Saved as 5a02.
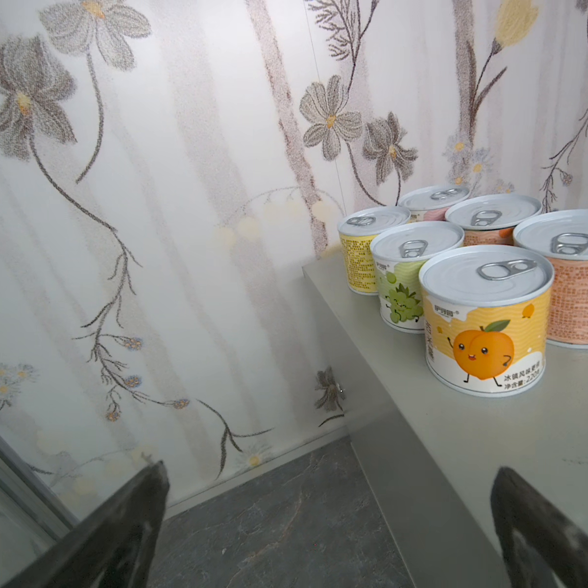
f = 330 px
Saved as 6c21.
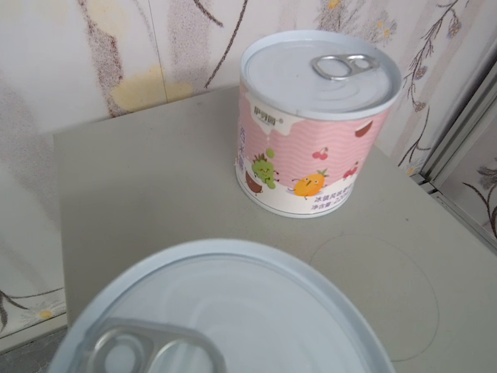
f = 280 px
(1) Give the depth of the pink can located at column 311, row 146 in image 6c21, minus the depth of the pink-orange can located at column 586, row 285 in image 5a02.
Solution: -7.1 centimetres.
